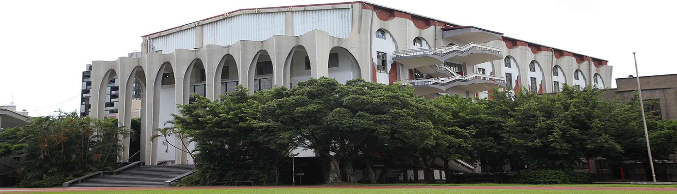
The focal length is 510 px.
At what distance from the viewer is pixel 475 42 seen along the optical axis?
55.8 m

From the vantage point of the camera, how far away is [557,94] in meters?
36.0

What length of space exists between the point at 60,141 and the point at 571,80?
198 feet

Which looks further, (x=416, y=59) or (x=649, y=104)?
(x=416, y=59)

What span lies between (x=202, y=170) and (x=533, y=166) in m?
22.4

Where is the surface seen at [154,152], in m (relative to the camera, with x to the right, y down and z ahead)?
(-18.26, 5.53, 50.41)

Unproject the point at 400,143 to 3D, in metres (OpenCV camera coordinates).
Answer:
(3.83, 2.87, 31.33)

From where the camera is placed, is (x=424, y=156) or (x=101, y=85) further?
(x=101, y=85)

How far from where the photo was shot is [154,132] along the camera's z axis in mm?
51656

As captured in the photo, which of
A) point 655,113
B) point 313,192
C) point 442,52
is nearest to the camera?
point 313,192

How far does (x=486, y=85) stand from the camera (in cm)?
4744

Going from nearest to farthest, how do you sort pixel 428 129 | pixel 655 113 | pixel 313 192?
pixel 313 192
pixel 428 129
pixel 655 113

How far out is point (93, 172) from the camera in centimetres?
4216

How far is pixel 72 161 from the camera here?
136 feet

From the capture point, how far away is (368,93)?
3047 cm

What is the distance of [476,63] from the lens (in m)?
53.9

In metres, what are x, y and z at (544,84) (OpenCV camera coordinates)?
(26.10, -1.54, 64.25)

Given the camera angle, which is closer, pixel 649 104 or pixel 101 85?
pixel 649 104

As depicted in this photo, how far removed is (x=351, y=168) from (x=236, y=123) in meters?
8.14

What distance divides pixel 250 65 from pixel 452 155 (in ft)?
71.0

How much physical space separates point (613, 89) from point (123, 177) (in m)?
41.4

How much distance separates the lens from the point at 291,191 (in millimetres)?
24672

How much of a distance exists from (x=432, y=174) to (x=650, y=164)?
1375 cm
